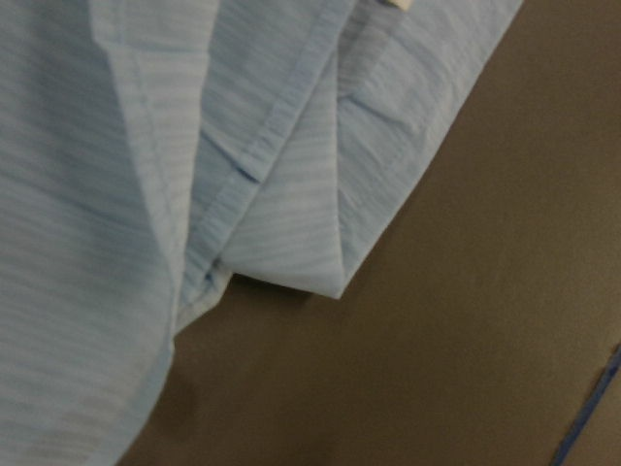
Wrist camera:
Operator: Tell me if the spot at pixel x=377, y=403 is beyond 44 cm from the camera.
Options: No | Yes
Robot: No
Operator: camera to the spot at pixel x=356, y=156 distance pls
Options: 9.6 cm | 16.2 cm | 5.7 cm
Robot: 16.2 cm
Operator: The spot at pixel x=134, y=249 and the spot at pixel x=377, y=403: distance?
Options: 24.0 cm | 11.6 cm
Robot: 11.6 cm
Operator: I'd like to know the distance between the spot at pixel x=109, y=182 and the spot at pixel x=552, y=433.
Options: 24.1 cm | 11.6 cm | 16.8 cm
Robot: 24.1 cm
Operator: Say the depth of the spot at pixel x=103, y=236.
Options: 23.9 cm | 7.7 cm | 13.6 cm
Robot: 13.6 cm
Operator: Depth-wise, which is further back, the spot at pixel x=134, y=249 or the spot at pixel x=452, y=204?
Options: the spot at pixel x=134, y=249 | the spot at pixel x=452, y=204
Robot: the spot at pixel x=452, y=204
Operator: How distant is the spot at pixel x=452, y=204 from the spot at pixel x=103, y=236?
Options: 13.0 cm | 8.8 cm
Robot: 13.0 cm
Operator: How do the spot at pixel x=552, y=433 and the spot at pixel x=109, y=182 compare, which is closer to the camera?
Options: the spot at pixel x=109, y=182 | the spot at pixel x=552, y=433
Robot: the spot at pixel x=109, y=182
